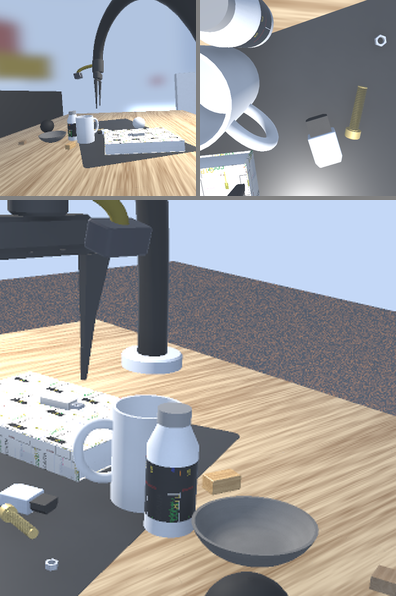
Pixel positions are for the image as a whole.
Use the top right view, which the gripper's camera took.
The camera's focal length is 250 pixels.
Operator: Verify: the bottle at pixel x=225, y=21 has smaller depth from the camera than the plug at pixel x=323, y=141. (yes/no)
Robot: yes
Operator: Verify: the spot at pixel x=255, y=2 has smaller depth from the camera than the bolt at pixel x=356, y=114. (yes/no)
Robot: yes
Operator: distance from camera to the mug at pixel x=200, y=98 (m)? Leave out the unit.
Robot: 0.252
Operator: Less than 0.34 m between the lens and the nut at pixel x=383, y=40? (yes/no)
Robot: yes
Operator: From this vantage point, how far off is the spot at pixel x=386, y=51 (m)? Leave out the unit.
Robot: 0.241
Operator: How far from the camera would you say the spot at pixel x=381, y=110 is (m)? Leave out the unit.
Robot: 0.253
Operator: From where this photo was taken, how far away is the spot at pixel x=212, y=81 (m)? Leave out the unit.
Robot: 0.248
